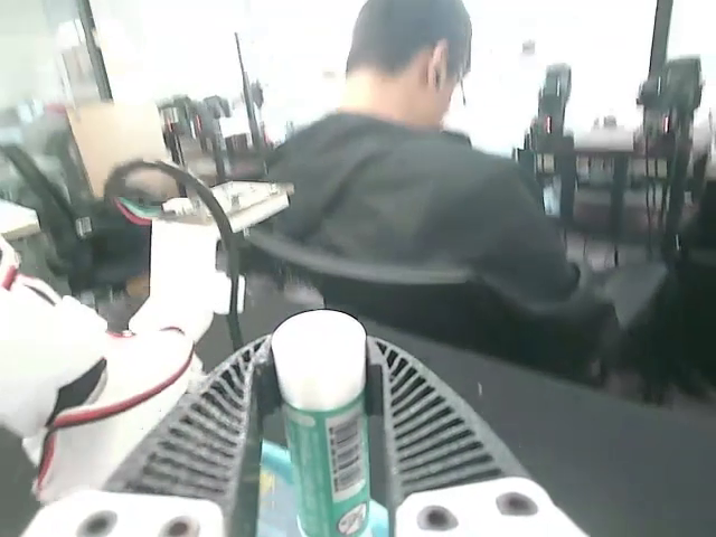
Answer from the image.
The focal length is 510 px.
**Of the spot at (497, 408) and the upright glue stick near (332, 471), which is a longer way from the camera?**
spot at (497, 408)

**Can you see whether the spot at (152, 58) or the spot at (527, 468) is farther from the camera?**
spot at (152, 58)

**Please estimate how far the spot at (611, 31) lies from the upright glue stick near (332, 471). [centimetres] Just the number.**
230.8

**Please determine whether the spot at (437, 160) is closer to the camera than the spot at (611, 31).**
yes

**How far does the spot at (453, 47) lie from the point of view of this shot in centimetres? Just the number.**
67.7

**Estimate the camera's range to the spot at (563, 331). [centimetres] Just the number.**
54.9

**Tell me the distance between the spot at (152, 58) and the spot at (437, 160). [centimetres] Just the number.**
290.4

